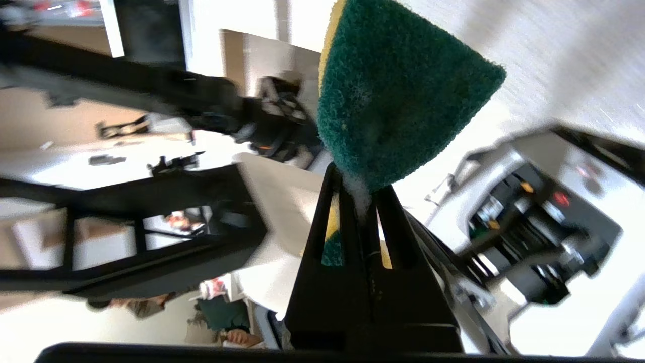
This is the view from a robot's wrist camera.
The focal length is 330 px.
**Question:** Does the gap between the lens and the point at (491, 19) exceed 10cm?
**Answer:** Yes

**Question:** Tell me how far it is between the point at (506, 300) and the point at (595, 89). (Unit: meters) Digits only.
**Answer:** 0.952

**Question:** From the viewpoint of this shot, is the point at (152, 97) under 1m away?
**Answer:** Yes

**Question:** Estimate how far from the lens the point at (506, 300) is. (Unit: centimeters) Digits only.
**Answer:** 97.5

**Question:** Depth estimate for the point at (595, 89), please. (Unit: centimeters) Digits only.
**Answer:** 20.4

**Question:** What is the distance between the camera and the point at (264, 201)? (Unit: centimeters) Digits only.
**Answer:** 27.8

